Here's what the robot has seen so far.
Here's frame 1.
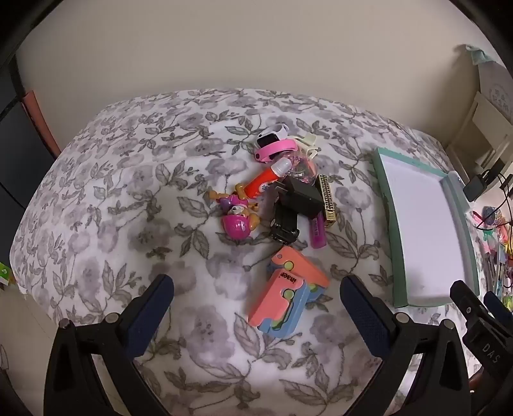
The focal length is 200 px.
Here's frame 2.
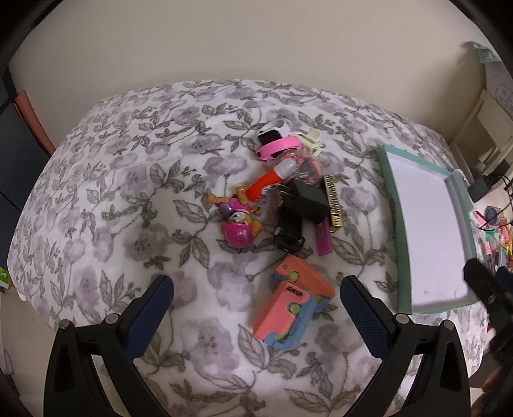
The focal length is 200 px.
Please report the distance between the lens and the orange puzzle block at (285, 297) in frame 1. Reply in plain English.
From the lens, the orange puzzle block at (285, 297) in frame 1 is about 18.2 cm away.
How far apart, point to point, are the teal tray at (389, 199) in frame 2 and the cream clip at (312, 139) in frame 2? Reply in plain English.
The distance separating the teal tray at (389, 199) in frame 2 and the cream clip at (312, 139) in frame 2 is roughly 15.8 cm.
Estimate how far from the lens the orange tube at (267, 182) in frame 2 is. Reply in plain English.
Relative to the camera, the orange tube at (267, 182) in frame 2 sits at a depth of 23.1 cm.
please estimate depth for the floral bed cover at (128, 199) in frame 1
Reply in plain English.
Along the camera's viewing axis, the floral bed cover at (128, 199) in frame 1 is 28.0 cm out.
